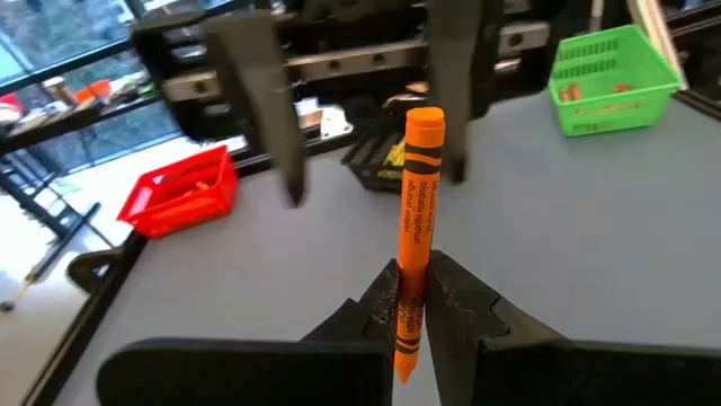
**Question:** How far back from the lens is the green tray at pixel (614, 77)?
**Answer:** Around 48.2 cm

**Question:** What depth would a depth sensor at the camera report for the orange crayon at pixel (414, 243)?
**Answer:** Around 8.8 cm

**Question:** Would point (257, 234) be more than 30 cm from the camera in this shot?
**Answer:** Yes

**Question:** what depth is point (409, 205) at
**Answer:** Around 8.6 cm

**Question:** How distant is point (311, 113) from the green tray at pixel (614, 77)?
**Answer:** Around 47.5 cm

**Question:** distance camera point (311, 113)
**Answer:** Around 67.8 cm

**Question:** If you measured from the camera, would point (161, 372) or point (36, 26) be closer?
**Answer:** Point (161, 372)

